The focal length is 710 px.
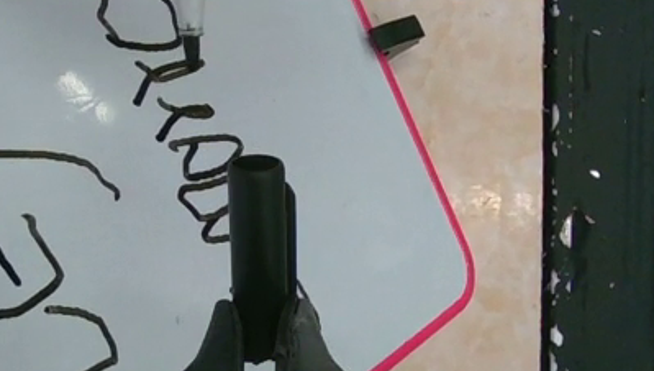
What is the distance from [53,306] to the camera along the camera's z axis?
23.3cm

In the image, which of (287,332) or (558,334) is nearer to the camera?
(287,332)

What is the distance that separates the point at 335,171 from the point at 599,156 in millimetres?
168

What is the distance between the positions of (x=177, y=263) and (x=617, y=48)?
281 millimetres

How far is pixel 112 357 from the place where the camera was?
0.242 meters

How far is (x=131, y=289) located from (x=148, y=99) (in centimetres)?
7.8

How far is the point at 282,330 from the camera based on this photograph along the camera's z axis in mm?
122

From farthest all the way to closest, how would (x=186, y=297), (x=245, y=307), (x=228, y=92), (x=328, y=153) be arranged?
(x=328, y=153) > (x=228, y=92) > (x=186, y=297) > (x=245, y=307)

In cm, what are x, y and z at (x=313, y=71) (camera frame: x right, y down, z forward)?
(-0.7, -5.4, 34.5)

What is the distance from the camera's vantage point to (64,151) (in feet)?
0.825

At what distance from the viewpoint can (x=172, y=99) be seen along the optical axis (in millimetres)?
288

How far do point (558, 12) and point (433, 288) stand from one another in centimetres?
17.4

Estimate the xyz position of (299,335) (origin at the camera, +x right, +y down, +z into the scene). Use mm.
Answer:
(-5, 25, 117)

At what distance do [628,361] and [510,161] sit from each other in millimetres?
134

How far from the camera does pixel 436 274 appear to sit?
36.4cm

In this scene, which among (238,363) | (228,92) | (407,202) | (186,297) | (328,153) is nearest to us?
(238,363)

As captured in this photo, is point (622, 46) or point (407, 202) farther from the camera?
point (622, 46)

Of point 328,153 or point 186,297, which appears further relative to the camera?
point 328,153

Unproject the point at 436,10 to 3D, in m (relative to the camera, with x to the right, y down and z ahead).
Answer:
(0.061, -0.098, 0.411)

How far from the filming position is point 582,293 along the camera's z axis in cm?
41.6

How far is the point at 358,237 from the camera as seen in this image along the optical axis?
0.335 metres

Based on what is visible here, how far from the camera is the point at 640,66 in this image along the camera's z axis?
412mm

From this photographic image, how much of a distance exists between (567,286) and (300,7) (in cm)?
21.9
